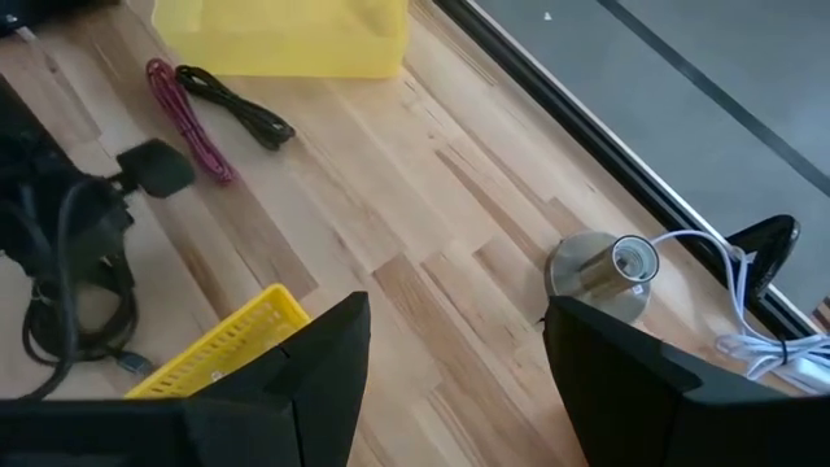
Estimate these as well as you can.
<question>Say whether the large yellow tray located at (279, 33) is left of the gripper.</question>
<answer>yes</answer>
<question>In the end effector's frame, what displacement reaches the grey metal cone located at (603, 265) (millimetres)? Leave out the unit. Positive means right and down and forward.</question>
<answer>[+146, +95, +236]</answer>
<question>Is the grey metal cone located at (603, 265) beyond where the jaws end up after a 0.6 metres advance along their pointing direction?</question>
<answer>no</answer>
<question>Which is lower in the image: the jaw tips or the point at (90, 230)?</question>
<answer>the jaw tips</answer>
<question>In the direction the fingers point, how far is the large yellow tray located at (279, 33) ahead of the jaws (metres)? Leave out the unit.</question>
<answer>0.38</answer>
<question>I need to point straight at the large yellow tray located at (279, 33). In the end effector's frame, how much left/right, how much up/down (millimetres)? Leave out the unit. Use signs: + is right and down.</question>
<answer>[-159, -101]</answer>
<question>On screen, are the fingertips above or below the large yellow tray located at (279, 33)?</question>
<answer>below</answer>
